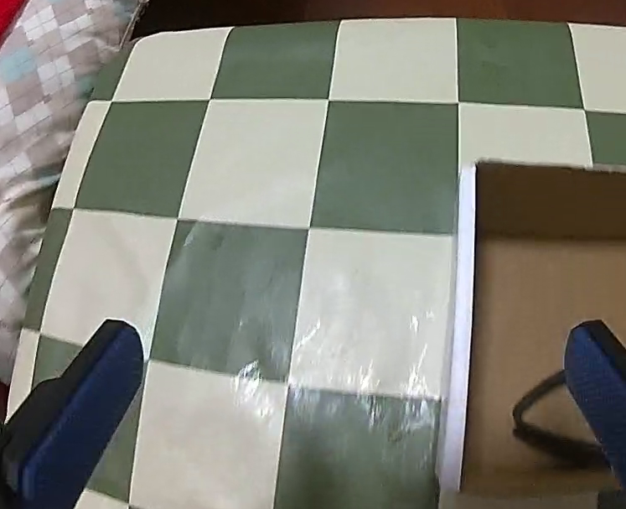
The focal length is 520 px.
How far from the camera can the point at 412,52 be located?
0.954 ft

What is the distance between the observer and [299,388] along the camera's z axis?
242mm

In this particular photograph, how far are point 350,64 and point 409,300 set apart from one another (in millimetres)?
148

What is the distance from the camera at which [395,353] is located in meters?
0.239

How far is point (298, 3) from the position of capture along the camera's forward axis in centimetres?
91.0

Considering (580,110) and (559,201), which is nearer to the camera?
(559,201)

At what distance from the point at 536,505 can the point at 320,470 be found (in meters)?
0.102

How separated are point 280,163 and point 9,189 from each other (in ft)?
0.660

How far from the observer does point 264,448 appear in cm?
23.5

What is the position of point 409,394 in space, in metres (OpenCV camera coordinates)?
(0.044, 0.066, 0.231)

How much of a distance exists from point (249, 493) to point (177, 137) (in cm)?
20.6

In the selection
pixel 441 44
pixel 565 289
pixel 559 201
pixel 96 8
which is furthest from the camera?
pixel 96 8

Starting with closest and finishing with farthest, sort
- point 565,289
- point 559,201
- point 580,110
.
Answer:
1. point 559,201
2. point 565,289
3. point 580,110

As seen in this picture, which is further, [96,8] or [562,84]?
[96,8]

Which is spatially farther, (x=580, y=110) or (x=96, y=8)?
(x=96, y=8)

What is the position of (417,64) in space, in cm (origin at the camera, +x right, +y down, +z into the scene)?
(6.2, -11.3, 28.8)

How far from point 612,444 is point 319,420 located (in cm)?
16.8

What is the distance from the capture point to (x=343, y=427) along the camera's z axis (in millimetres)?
232

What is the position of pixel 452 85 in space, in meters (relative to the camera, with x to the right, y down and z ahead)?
(0.081, -0.097, 0.279)

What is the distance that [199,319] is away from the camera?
0.262 m

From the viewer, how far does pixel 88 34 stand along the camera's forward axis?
37.1cm

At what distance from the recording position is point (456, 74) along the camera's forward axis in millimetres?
280

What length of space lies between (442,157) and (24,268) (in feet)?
0.908
